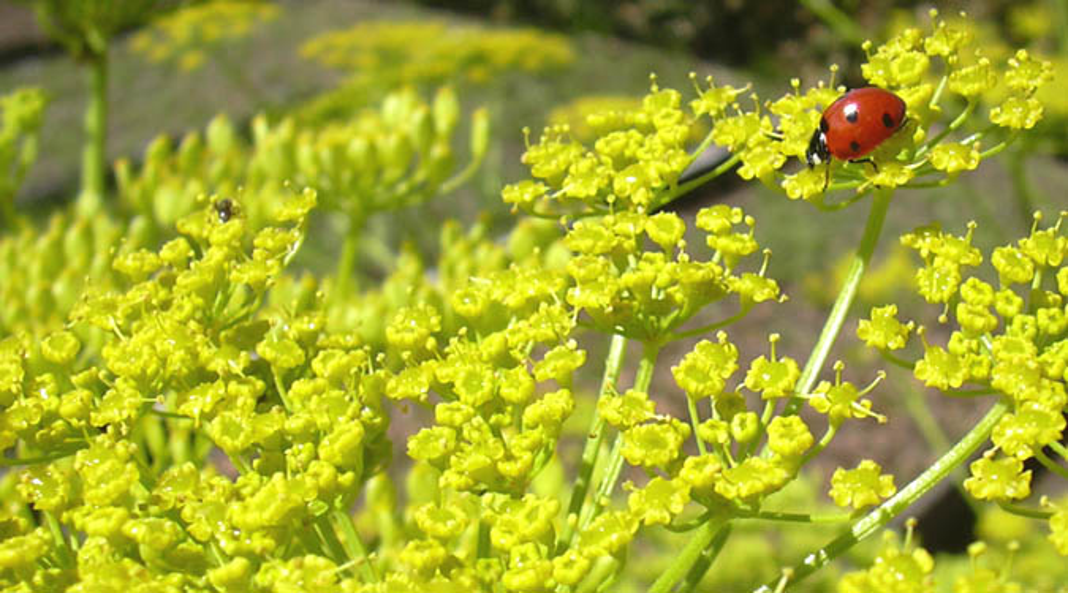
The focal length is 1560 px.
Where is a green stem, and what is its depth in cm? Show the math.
Position in the image: (844, 298)
Opposite edges: (791, 413), (890, 190)
Span in pixels = √((890 − 791)² + (413 − 190)²) = 244 px
Real span ≈ 1.7 cm
Distance = focal length × real span ÷ span in pixels = 1560 × 1.7 ÷ 244 = 10.9 cm
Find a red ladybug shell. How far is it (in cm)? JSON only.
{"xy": [856, 125], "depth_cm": 10.3}
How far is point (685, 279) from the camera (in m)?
0.103
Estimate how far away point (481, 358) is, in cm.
10.3
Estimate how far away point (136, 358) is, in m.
0.104
